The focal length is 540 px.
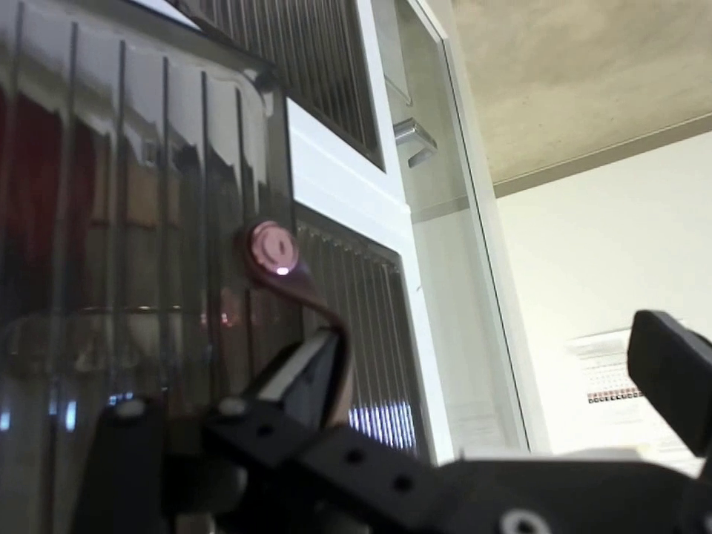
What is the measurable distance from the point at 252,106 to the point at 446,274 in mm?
1229

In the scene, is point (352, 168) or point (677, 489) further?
point (352, 168)

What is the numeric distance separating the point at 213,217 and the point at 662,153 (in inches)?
139.29

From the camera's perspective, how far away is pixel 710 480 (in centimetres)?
7.9

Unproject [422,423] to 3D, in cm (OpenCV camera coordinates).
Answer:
(4.0, 9.4, 32.8)

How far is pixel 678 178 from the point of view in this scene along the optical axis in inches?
122.01

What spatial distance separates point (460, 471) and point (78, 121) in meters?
0.157

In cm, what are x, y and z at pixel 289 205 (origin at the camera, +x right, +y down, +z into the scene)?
(-3.2, -3.0, 26.5)

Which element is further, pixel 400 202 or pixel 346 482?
pixel 400 202

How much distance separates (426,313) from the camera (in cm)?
37.4

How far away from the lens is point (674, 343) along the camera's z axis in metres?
0.136

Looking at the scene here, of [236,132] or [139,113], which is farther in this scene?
[236,132]

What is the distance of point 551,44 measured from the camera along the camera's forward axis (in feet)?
7.469

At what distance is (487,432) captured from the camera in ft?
4.541

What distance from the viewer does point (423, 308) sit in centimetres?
37.4

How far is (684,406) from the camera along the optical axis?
0.131 m

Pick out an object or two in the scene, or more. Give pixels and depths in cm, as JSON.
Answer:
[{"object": "cabinet door", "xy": [144, 133], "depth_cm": 19.6}]

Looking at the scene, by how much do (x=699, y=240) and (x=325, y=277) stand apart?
3367 millimetres
